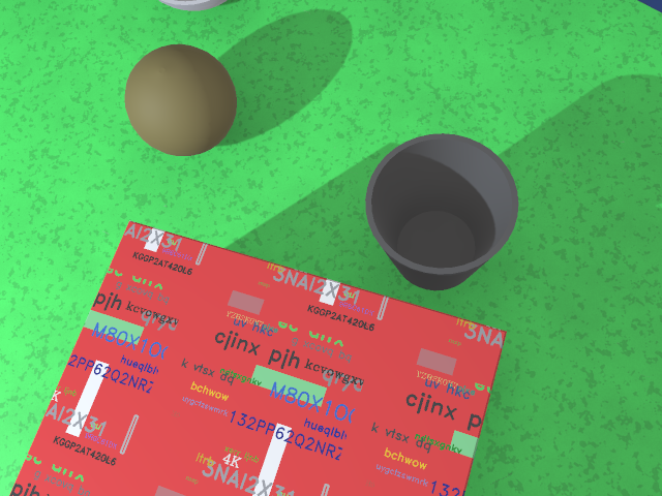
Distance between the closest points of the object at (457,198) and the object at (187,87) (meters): 0.110
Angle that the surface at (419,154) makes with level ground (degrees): 81
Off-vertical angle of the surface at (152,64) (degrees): 74
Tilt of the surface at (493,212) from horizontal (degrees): 81
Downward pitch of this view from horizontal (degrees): 71
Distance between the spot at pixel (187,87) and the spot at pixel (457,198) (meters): 0.165
